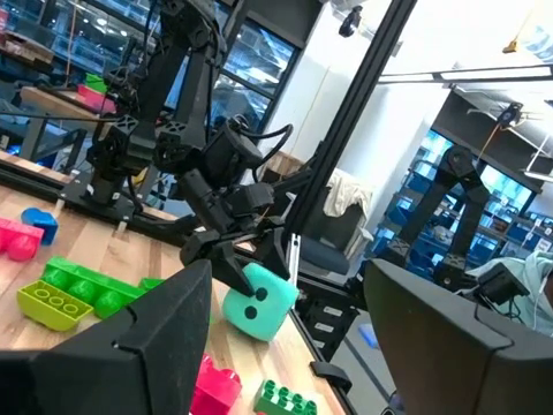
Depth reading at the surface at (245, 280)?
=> 0.480 meters
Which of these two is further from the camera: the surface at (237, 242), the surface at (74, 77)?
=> The surface at (74, 77)
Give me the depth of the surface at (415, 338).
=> 0.081 meters
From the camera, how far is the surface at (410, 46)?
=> 3.673 meters
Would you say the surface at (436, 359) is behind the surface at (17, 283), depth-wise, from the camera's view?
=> Nope
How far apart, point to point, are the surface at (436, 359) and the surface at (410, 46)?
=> 4.134 meters
